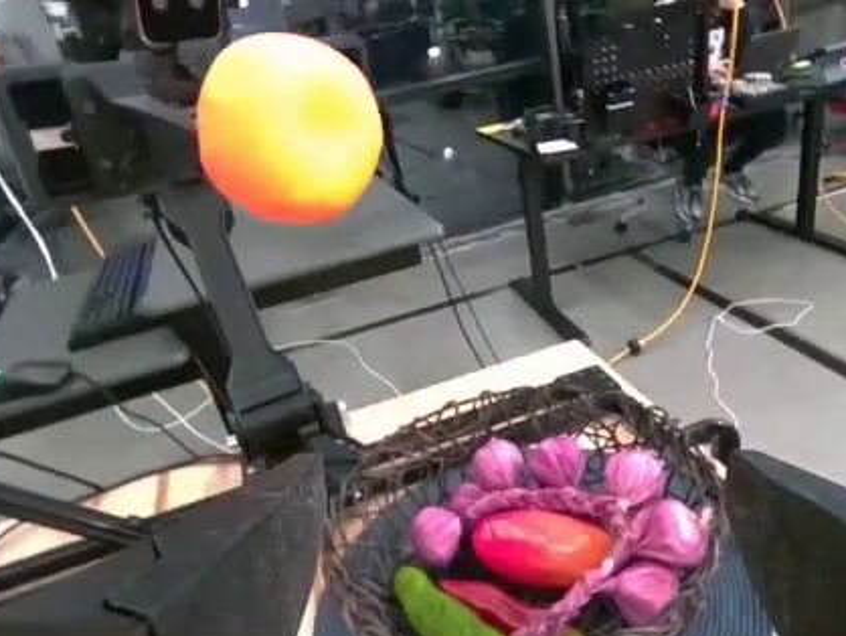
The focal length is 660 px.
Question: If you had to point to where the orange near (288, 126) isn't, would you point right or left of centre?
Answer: Right.

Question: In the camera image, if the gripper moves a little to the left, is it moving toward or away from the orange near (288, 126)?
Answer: Toward.

